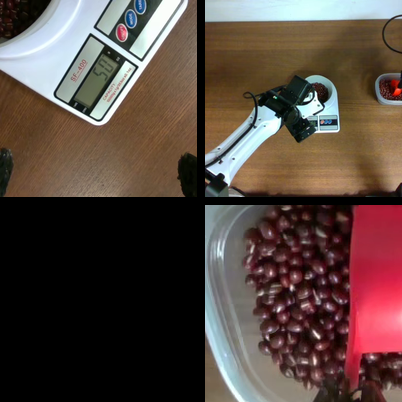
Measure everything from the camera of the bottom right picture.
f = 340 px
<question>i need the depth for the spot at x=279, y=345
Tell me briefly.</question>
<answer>16.0 centimetres or so.</answer>
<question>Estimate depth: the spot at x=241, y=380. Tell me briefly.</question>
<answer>It's 15.6 centimetres away.</answer>
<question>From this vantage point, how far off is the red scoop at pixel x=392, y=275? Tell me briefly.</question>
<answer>It's about 10.7 centimetres away.</answer>
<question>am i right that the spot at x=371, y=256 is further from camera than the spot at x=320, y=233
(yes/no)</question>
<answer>No</answer>
